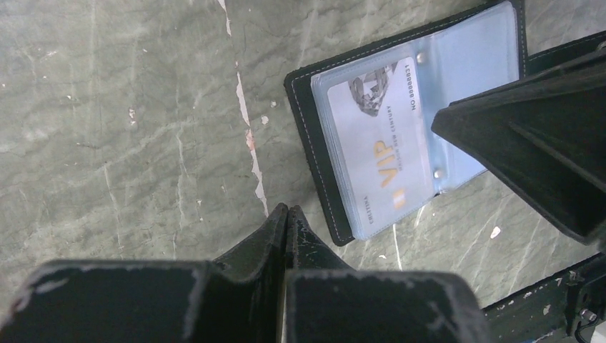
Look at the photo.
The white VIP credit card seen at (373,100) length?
88 mm
